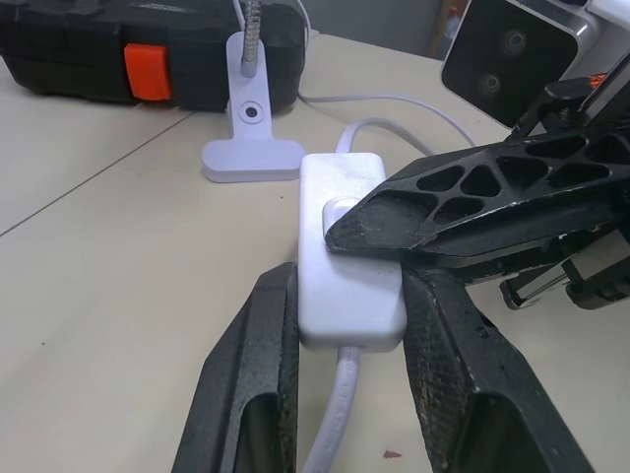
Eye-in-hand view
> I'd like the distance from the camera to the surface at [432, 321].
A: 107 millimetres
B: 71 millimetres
B
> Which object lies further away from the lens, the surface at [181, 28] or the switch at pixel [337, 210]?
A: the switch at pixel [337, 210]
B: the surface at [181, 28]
B
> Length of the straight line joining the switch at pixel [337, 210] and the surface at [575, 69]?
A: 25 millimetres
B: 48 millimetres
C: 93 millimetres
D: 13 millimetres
C
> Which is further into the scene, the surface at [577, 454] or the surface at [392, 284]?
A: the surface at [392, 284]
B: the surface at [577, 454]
A
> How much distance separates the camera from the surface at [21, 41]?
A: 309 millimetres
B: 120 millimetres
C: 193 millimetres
A
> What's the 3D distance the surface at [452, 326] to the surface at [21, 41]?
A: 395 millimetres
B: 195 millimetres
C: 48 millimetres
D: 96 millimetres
A
